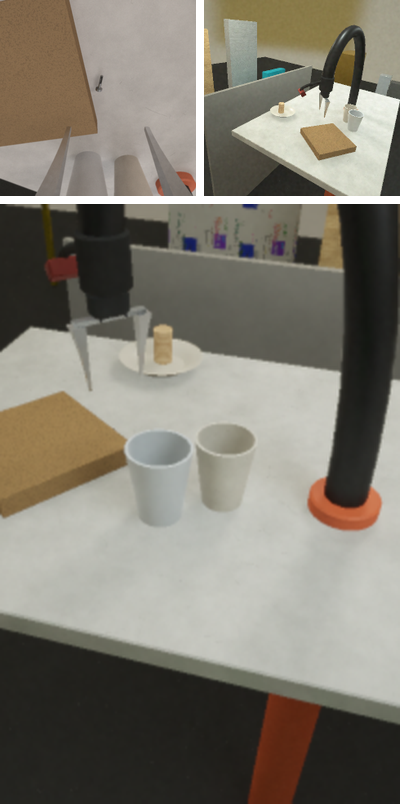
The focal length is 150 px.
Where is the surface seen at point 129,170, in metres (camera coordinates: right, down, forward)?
(0.058, 0.134, 0.285)

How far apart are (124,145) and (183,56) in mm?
188

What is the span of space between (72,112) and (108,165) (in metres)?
0.19

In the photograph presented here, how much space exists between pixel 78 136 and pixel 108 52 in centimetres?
16.3

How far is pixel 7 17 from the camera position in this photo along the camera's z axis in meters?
0.14

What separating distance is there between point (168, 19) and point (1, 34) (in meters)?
0.18

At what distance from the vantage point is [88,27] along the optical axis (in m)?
0.18

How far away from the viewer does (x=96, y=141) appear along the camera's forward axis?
11.48 inches

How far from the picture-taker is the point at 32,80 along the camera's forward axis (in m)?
0.18

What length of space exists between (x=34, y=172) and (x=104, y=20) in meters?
0.34

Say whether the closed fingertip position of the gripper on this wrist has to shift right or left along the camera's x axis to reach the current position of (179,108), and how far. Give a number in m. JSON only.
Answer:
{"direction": "right", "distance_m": 0.123}

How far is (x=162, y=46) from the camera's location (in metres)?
0.19

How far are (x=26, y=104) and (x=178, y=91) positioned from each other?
0.22 m

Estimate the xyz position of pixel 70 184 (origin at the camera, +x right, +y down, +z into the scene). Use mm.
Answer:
(-46, 145, 259)

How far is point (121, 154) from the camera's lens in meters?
0.32

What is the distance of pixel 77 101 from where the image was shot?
0.20 meters

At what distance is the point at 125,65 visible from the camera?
8.12 inches

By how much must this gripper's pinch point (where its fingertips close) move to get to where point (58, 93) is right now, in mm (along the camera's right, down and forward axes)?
(-59, -35, 40)

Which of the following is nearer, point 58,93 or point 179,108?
point 58,93

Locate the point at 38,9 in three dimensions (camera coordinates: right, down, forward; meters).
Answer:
(-0.054, -0.081, 0.140)

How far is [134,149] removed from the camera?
309 millimetres
